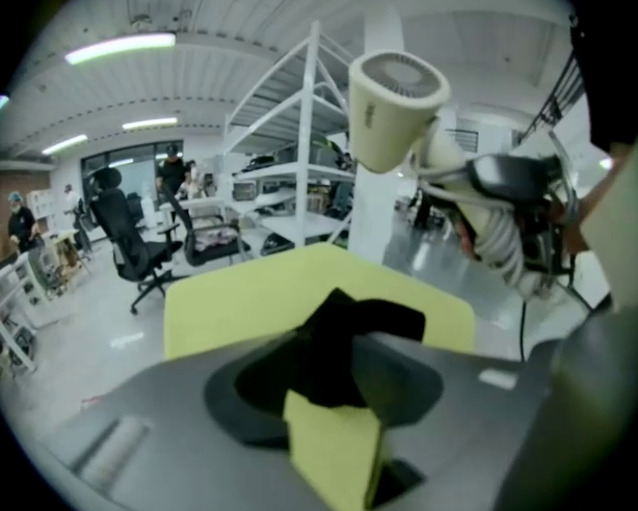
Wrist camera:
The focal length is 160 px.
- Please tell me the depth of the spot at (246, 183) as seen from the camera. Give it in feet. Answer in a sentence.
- The range from the camera to the spot at (246, 183) is 14.8 feet.
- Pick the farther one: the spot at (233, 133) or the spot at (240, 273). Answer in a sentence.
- Between the spot at (233, 133) and the spot at (240, 273), the greater distance from the camera belongs to the spot at (233, 133).
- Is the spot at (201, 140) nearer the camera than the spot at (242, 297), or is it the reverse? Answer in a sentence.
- Depth-wise, of the spot at (201, 140) and the spot at (242, 297), the nearer is the spot at (242, 297).
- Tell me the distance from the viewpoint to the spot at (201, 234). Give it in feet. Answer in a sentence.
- The scene depth at the spot at (201, 234) is 3.4 feet.
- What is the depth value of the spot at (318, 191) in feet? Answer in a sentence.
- From the viewpoint of this photo, the spot at (318, 191) is 15.2 feet away.
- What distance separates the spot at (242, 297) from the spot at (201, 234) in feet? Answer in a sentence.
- The estimated distance from the spot at (201, 234) to the spot at (242, 297) is 3.4 feet.
